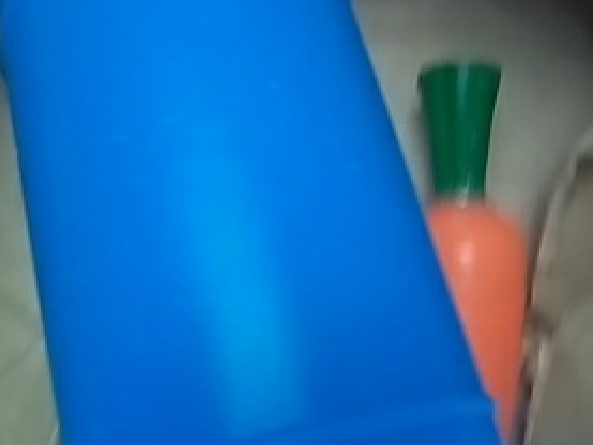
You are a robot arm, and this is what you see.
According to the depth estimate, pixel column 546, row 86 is 18.0 centimetres from the camera.
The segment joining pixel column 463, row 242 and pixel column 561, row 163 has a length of 4.3 centimetres.
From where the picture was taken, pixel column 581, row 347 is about 17.1 centimetres away.
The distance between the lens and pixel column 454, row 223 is 15.4 centimetres.
